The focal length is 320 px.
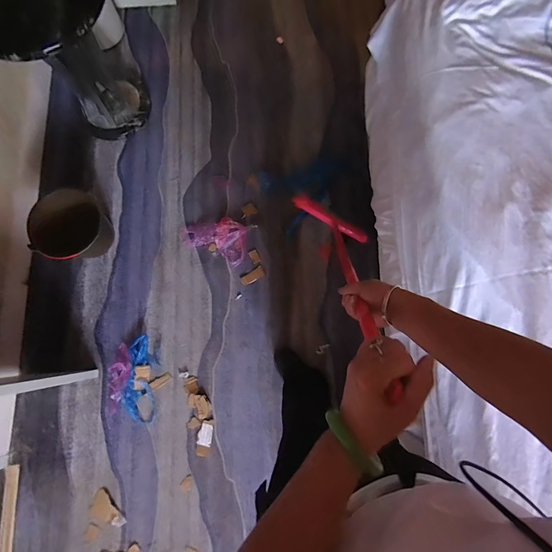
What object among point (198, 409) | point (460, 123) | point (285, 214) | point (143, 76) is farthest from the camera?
point (143, 76)

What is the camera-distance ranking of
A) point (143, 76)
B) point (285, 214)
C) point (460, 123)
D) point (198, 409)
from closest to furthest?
point (460, 123) < point (198, 409) < point (285, 214) < point (143, 76)

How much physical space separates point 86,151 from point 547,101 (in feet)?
5.271

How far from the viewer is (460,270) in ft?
2.439

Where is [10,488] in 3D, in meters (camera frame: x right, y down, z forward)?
(-0.960, 0.766, 1.152)

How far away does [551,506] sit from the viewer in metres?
0.606

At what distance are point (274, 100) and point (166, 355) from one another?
116.8cm

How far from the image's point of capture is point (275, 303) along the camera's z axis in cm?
128.0

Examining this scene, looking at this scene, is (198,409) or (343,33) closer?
(198,409)

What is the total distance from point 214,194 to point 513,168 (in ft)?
3.382

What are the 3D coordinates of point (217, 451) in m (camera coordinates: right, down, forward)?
(-0.217, 0.644, 1.171)

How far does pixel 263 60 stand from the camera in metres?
1.441

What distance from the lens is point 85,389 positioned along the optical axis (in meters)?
1.196

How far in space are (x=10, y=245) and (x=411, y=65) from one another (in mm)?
1489

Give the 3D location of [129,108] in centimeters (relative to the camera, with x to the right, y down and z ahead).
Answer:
(-64.0, -73.3, 139.1)

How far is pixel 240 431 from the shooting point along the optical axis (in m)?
1.188

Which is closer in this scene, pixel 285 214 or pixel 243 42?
pixel 285 214

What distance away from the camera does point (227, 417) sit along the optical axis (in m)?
1.194

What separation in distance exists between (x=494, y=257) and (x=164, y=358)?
1109mm

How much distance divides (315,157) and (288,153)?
120 mm

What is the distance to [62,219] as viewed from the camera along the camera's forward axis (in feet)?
3.743

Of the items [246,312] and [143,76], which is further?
[143,76]

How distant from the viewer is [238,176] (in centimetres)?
137.1
